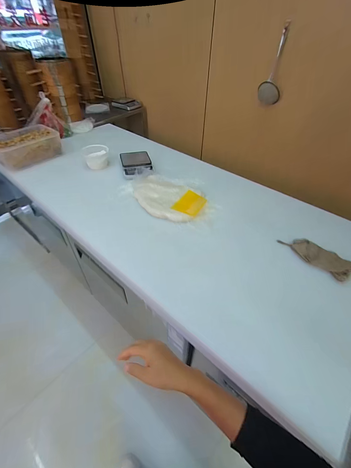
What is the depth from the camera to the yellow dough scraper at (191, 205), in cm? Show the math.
Edges: (179, 198), (202, 210)
Physical span across the line of sight ~ 10.6 cm
Span in pixels = sqrt((202 - 179)**2 + (210 - 198)**2) = 26 px
Focal length ~ 230 px
Distance from the camera = focal length * physical span / span in pixels = 230 * 10.6 / 26 = 93.8 cm
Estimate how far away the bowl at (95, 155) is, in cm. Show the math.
Edges: (83, 156), (108, 156)
Physical span across the line of sight ~ 13.6 cm
Span in pixels = 108 - 83 = 25 px
Distance from the camera = focal length * physical span / span in pixels = 230 * 13.6 / 25 = 125.1 cm
